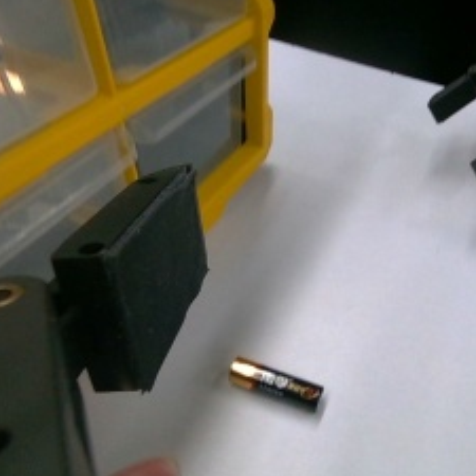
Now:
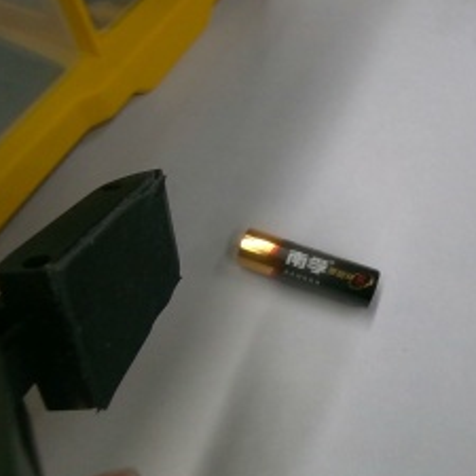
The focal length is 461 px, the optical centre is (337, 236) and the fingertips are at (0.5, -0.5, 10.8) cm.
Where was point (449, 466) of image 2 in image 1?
out of view
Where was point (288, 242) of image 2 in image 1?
[262, 365]
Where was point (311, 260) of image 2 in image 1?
[277, 378]
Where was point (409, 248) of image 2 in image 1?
[347, 373]
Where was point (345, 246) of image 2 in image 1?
[303, 370]
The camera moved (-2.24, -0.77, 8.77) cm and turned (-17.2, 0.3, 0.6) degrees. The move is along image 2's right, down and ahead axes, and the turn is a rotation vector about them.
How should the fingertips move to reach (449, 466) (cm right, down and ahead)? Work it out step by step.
Same point in image 1: out of view, so can't triangulate
Depth: about 14.3 cm
Right of the camera = (x - centre x) * depth / focal length = (449 - 337) * 14.3 / 461 = 3.5 cm
Down from the camera = (y - centre y) * depth / focal length = (466 - 236) * 14.3 / 461 = 7.1 cm
From the fingertips = (right, down, depth) - fingertips = (3.5, 7.1, 14.3) - (0.5, -0.5, 10.8) = (3.0, 7.6, 3.5) cm
Would closing now pinch that exact spot? no
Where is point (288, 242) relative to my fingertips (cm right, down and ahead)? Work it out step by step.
Same point in image 1: (262, 365)
Lens distortion: small
Without the rotation = (262, 365) rotated by (17.2, -0.3, -0.6) degrees = (263, 224)
Disparity in x = 263 - 288 = -25 px
Pixels from centre = 263 - 337 = -74 px
Depth = (focal length * move right - pixels from centre * move ahead) / disparity = (461 * (-2.24) - (-74) * 8.77) / (-25) = (-1032.64 - (-648.98)) / (-25) = -383.66 / (-25) = 15.3 cm
Right of the camera = (x - centre x) * depth / focal length = (288 - 337) * 15.3 / 461 = -1.6 cm
Down from the camera = (y - centre y) * depth / focal length = (242 - 236) * 15.3 / 461 = 0.2 cm
From the fingertips = (right, down, depth) - fingertips = (-1.6, 0.2, 15.3) - (0.5, -0.5, 10.8) = (-2.1, 0.7, 4.5) cm
Would closing now pinch that exact spot? no
